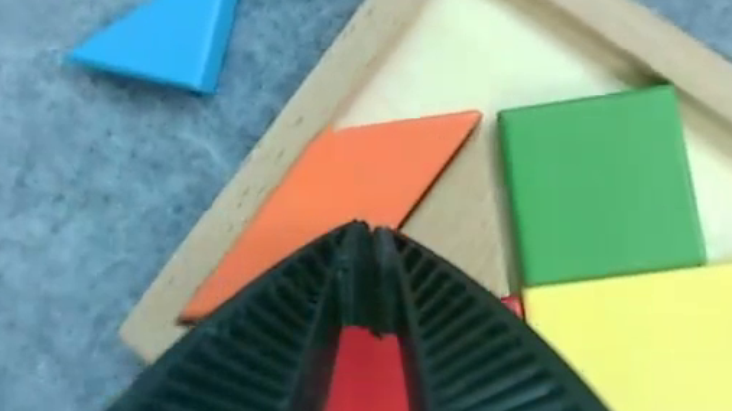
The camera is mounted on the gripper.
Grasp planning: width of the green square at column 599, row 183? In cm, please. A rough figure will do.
Probably around 3 cm.
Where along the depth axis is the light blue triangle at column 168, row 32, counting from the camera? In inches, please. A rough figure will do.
Its depth is about 6 in.
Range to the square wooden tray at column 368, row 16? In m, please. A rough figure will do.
It's 0.14 m away.
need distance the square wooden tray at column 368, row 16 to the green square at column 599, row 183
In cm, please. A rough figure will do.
Somewhere around 6 cm.
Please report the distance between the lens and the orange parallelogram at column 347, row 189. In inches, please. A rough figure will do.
About 5 in.
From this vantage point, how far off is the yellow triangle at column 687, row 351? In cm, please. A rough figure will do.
Close to 12 cm.
